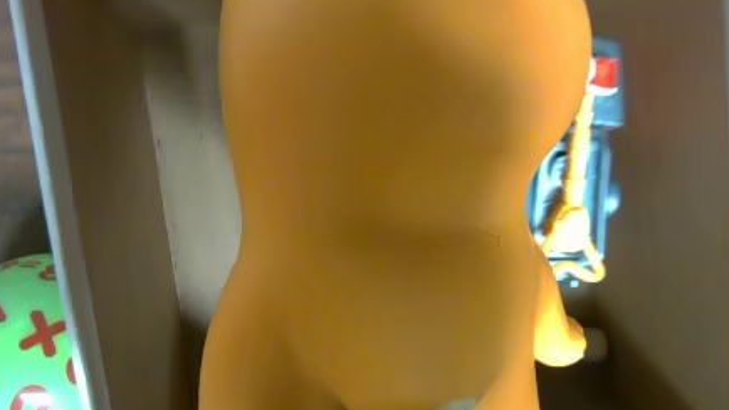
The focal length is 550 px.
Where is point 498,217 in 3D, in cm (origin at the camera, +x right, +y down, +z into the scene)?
(2.0, 0.2, 7.9)

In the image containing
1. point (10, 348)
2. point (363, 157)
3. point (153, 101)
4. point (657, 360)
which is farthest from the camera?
point (153, 101)

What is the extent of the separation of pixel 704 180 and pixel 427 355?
0.446 feet

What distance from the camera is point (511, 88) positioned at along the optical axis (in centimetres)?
7.2

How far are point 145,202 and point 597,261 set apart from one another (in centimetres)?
15.5

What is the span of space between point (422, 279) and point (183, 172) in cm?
17.0

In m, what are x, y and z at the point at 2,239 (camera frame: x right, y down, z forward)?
(-0.139, 0.014, 0.217)

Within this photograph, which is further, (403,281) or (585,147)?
(585,147)

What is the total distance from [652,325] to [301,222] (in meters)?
0.175

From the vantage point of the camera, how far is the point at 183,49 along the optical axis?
0.224 metres

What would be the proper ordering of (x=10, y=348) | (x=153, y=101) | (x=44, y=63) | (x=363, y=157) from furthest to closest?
(x=153, y=101) → (x=10, y=348) → (x=44, y=63) → (x=363, y=157)

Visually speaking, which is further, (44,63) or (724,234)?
(724,234)

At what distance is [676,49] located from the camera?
0.548ft

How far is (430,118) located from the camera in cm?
7.2

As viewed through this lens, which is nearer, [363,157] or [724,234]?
[363,157]

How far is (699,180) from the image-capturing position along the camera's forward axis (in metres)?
0.164

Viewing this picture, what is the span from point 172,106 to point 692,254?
0.198 metres

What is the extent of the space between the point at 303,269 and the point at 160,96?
169 mm

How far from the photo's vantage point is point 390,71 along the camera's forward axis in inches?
2.71

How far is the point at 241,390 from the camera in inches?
3.30

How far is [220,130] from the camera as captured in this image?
0.225 metres

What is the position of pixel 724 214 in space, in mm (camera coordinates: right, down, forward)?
(110, 3, 159)

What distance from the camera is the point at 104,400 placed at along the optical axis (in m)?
0.135
